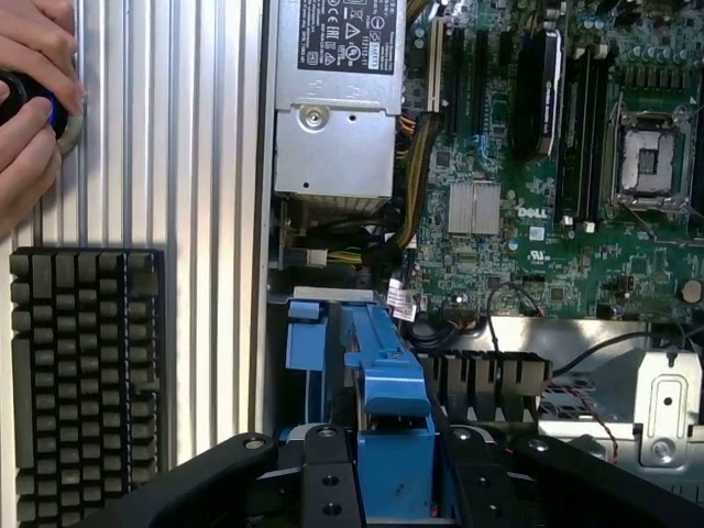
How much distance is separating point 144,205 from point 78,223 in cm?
6.3

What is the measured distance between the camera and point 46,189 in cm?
39.1

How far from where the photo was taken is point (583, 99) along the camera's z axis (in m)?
0.37

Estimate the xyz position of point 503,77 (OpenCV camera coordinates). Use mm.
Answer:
(133, -167, 376)

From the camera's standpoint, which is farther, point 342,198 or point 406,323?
point 406,323

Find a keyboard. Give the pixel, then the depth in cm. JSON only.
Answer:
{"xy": [83, 375], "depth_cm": 37.2}

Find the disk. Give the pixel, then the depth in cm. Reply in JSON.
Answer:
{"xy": [386, 380], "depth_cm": 11.8}

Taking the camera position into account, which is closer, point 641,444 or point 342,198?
point 342,198

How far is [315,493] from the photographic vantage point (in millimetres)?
82

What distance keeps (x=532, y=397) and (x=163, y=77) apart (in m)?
0.41

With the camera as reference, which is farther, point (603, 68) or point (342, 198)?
point (603, 68)

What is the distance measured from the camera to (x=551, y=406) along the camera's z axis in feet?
1.11

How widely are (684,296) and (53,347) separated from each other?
0.56 m

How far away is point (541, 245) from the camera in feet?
1.26

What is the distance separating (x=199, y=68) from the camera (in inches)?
15.40

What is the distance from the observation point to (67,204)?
1.288ft

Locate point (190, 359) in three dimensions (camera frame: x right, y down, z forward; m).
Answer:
(-0.151, 0.085, 0.407)

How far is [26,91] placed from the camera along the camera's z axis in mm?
340

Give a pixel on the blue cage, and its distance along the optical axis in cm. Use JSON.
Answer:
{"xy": [306, 330], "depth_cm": 24.4}

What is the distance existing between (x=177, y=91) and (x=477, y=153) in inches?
10.88
